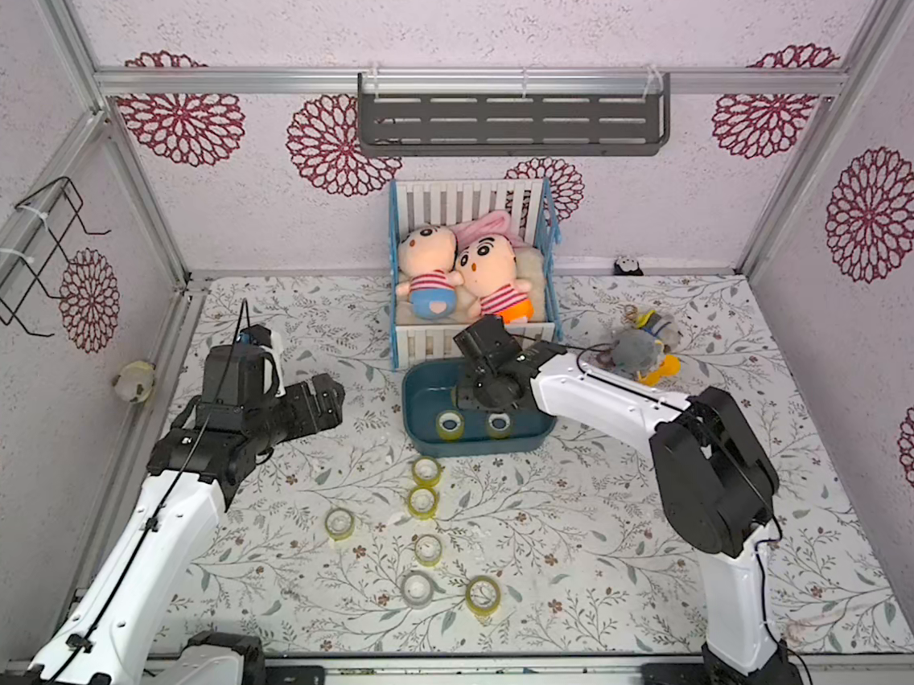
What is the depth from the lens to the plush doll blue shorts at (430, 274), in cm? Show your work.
True size ≈ 17.6 cm
Opposite edges: (426, 322), (434, 226)
Apparent size = √((434 - 426)² + (322 - 226)²) = 96 px
Focal length ≈ 600 px
Distance from the camera = focal length · true size / apparent size = 600 · 17.6 / 96 = 110.0 cm
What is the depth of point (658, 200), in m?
1.16
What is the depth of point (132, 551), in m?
0.47
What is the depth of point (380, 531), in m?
0.90
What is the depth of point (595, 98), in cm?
95.8
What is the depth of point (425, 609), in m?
0.83
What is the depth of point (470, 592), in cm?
83.1
